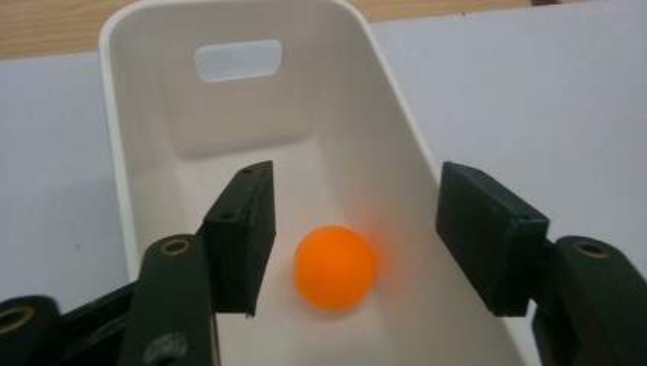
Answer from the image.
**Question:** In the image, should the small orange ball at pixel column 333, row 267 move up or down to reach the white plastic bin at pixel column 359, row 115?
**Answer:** up

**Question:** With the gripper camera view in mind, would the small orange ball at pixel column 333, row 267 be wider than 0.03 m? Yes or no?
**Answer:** yes

